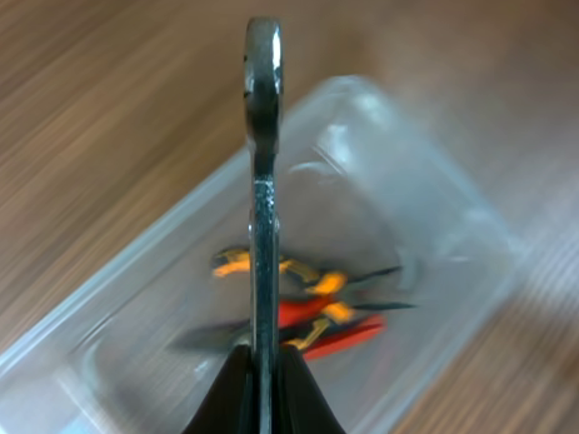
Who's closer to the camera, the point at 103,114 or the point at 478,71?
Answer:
the point at 103,114
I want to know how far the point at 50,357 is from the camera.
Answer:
approx. 30.5 cm
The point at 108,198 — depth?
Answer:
approx. 33.5 cm
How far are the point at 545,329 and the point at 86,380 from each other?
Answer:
approx. 39.9 cm
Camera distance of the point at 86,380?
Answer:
approx. 30.6 cm
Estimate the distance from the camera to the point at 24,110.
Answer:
approx. 33.6 cm
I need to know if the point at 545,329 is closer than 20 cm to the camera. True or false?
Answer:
false
